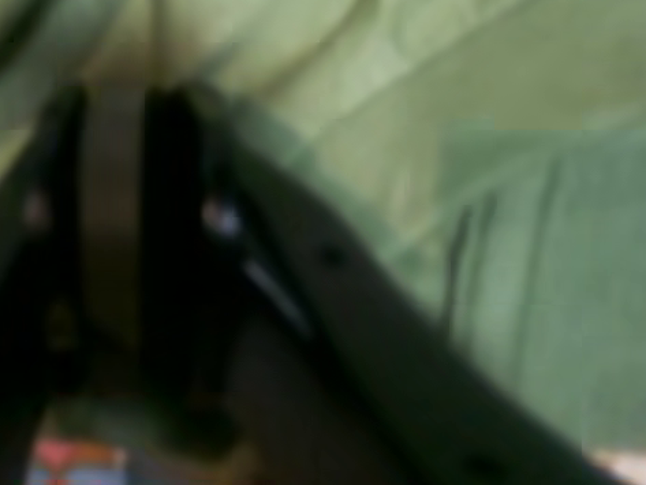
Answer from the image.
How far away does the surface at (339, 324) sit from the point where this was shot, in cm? 7.4 centimetres
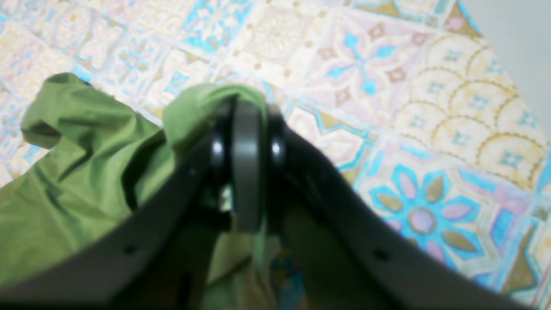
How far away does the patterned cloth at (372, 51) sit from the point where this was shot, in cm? 25.2 centimetres
